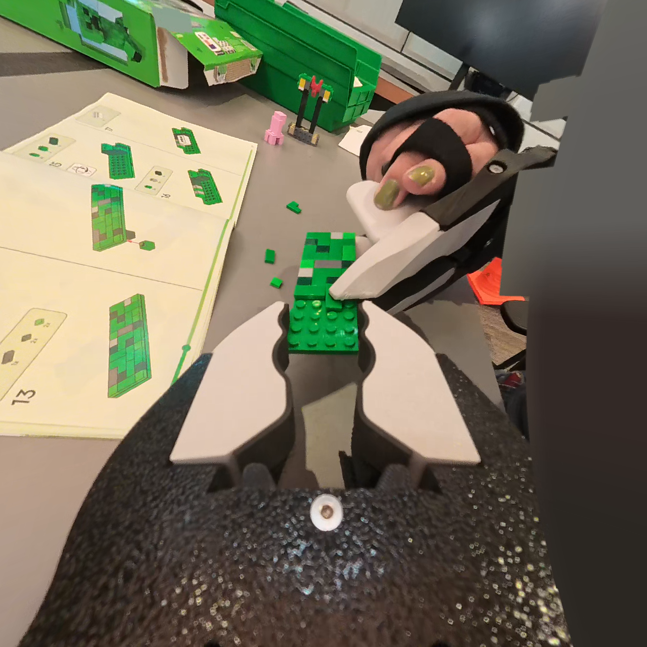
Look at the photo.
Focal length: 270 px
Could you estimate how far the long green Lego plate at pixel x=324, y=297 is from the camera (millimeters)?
Looks like 135 mm.

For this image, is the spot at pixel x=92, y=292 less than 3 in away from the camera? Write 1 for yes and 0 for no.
0

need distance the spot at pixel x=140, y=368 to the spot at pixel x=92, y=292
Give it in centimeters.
Roughly 6.1 cm in a straight line.

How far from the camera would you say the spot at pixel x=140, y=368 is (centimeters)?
15.0 cm, roughly.

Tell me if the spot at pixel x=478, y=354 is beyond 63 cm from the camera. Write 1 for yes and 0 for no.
0

